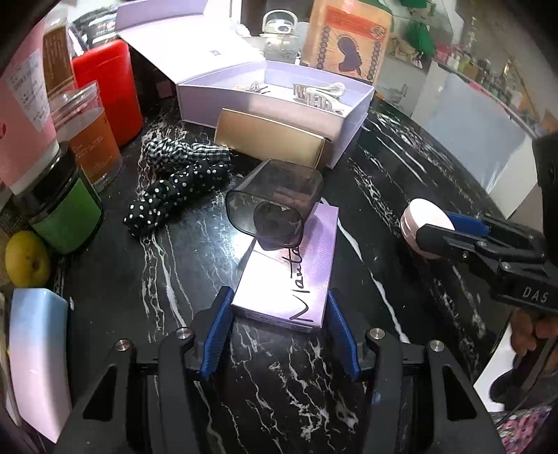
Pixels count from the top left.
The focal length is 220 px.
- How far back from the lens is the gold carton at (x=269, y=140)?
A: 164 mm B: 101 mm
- A: 164 mm
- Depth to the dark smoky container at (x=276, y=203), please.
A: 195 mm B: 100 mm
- B: 100 mm
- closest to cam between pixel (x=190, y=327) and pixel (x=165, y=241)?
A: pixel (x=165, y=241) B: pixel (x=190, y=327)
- B: pixel (x=190, y=327)
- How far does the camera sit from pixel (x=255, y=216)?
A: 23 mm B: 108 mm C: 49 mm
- B: 108 mm
